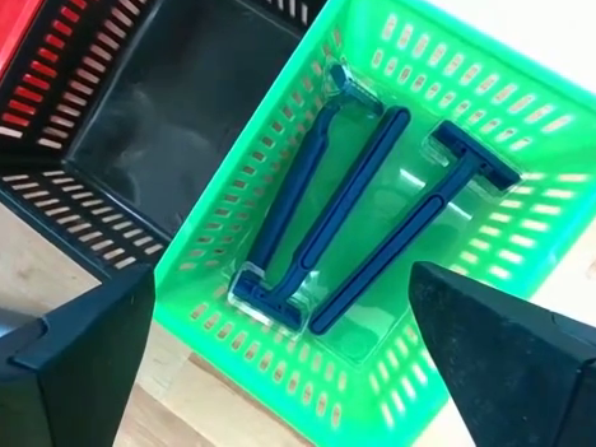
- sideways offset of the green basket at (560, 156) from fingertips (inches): right 4.3
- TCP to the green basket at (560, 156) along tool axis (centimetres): 6.2
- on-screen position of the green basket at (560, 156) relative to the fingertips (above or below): above
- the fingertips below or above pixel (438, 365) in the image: above
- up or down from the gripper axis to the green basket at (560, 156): up
